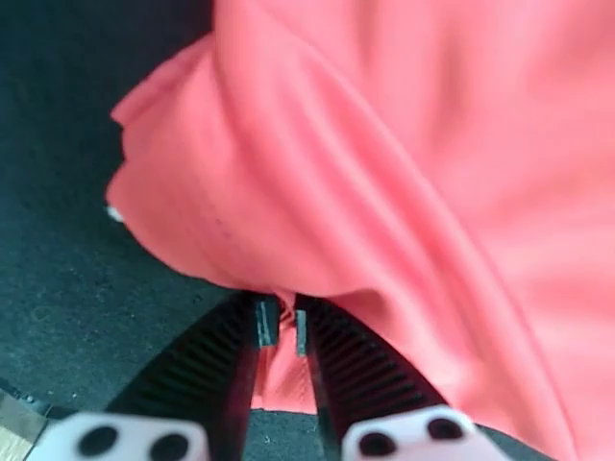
How far off is the surface at (45, 226) from the surface at (375, 362) (cm)? Roughly is fine. Leave out the unit.
Answer:
10
Give the depth of the surface at (1, 267) relative to the camera. Use cm. Roughly is fine. Leave out the unit.
Answer:
14
Any idea how far the surface at (1, 267) is from the surface at (587, 149) (cm)? Roughly is fine. Leave out the unit.
Answer:
17
Of the surface at (587, 149) and the surface at (78, 353), which is a longer way from the camera?
Answer:
surface at (78, 353)
